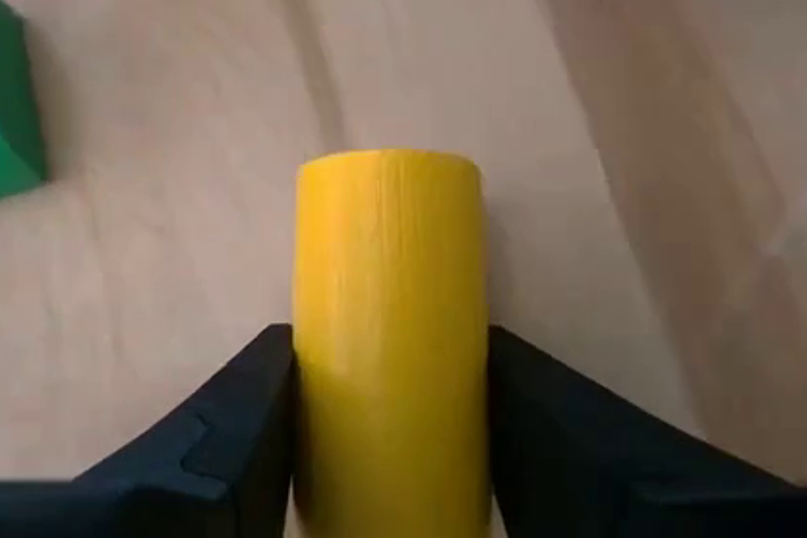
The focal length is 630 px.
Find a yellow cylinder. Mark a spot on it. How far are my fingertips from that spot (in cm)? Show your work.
Where the fingertips would meet: at (382, 365), depth ~ 11.0 cm
Yellow cylinder: at (389, 260), depth ~ 8.5 cm
Ahead = object depth - fingertip depth = 8.5 - 11.0 = -2.5 cm
Right of the fingertips ~ -0.1 cm
Down from the fingertips ~ -1.8 cm
Total distance = sqrt(ahead**2 + right**2 + down**2) = sqrt((-2.5)**2 + (-0.1)**2 + (-1.8)**2) = 3.1 cm
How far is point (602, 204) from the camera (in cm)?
11.0
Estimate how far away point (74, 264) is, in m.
0.119
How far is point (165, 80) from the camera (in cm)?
12.2
